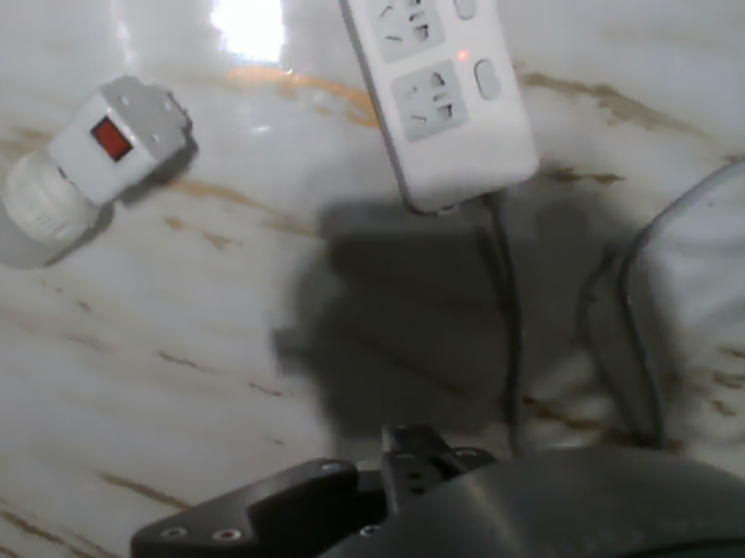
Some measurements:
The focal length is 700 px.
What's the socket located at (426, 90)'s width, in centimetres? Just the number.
3.3
